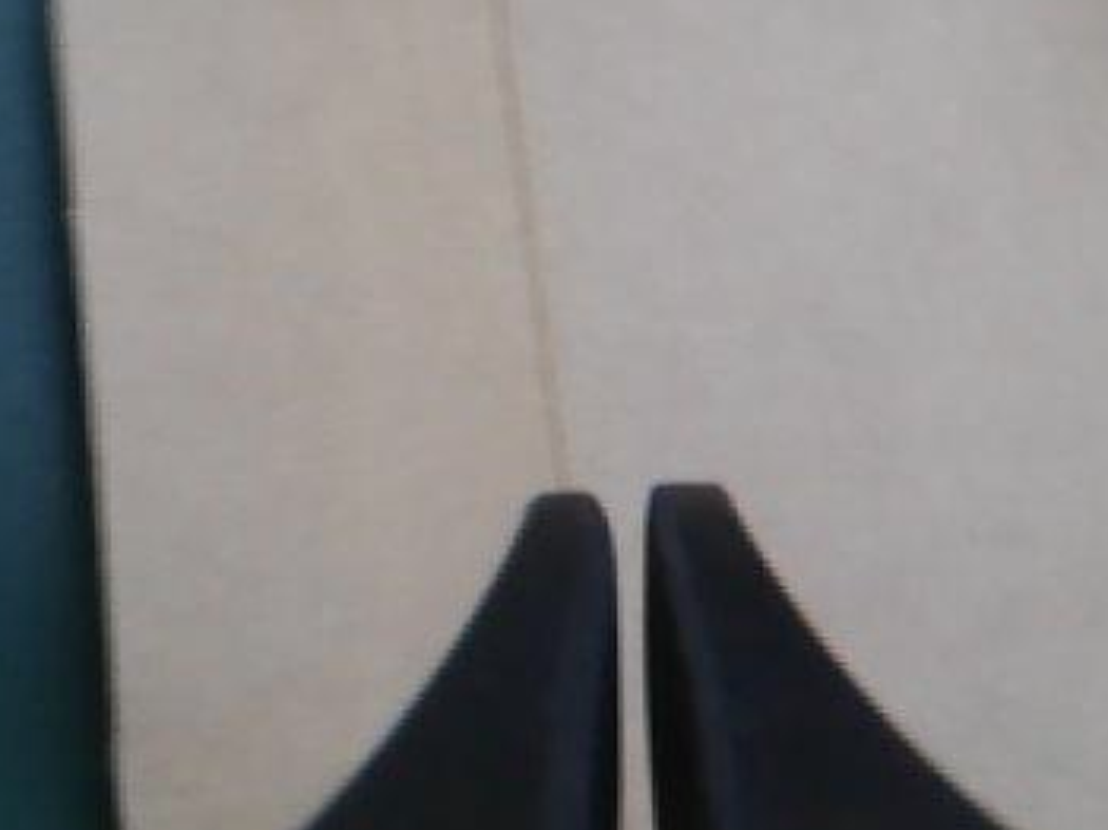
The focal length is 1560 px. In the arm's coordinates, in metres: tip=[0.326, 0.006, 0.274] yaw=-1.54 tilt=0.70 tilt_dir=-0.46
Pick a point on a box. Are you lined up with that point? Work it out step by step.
Box: pixel (881, 305)
Spot straight below the gripper: (239, 598)
Error right in the image ≈ 0.150 m
Error up in the image ≈ 0.062 m
Image right, in the arm's axes = (cos(yaw), sin(yaw)) = (cos(-1.54), sin(-1.54)) = (0.031, -1.000)
Image up, in the arm's axes = (-sin(yaw), cos(yaw)) = (1.000, 0.031)
Move = error right × image right + error up × image up = 0.150 × (0.031, -1.000) + 0.062 × (1.000, 0.031) = (0.067, -0.148) m
Goal = tip + move = (0.326, 0.006) + (0.067, -0.148) = (0.393, -0.142) m
Length of the move = √(0.067² + (-0.148)²) = 0.162 m
Lined up (within 0.02 m)? 0.162 ≥ 0.02, so no
